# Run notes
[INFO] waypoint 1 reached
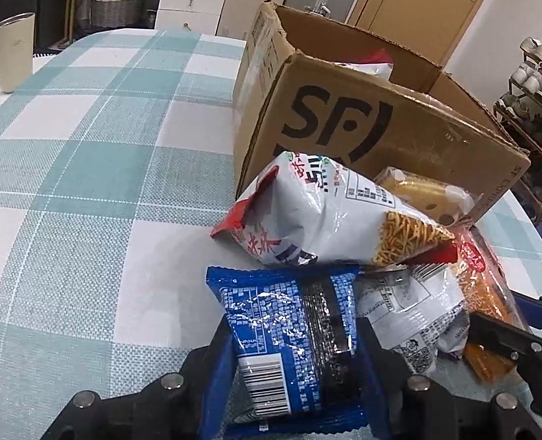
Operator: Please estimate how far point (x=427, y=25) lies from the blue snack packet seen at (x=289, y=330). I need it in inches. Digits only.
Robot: 145.4
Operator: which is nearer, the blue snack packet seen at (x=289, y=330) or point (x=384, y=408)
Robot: point (x=384, y=408)
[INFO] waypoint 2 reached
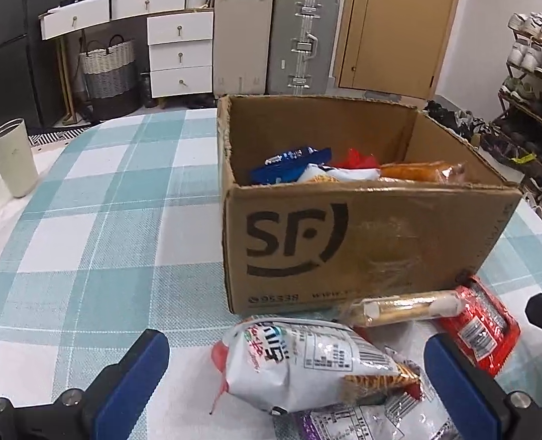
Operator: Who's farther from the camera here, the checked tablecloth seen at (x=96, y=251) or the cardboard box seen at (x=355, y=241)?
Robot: checked tablecloth
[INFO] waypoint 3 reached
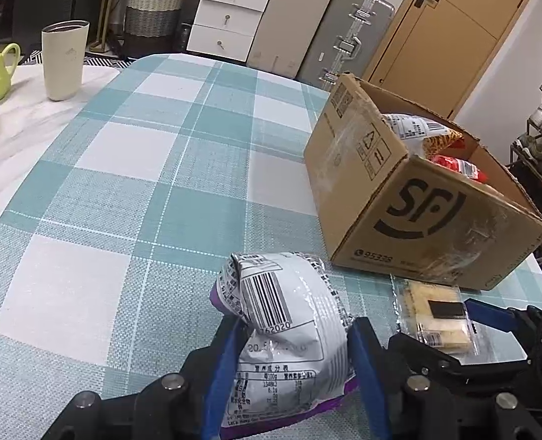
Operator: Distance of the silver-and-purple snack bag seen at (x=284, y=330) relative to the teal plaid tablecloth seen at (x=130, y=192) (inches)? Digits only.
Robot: 8.4
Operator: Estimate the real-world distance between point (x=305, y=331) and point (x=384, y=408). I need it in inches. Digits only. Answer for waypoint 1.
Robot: 1.7
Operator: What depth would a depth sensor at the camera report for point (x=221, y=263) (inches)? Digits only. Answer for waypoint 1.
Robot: 7.5
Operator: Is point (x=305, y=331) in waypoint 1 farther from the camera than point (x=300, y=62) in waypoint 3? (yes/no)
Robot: No
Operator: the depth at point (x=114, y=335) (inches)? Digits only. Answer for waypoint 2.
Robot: 8.8
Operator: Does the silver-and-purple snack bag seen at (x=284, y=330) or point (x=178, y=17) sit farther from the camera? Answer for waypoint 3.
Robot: point (x=178, y=17)
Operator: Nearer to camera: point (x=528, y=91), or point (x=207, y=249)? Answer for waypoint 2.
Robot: point (x=207, y=249)
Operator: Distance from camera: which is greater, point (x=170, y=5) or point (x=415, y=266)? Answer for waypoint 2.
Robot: point (x=170, y=5)
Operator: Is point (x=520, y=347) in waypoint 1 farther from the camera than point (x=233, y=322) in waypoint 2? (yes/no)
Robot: No
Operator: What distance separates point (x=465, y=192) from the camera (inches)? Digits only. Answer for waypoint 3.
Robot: 8.1
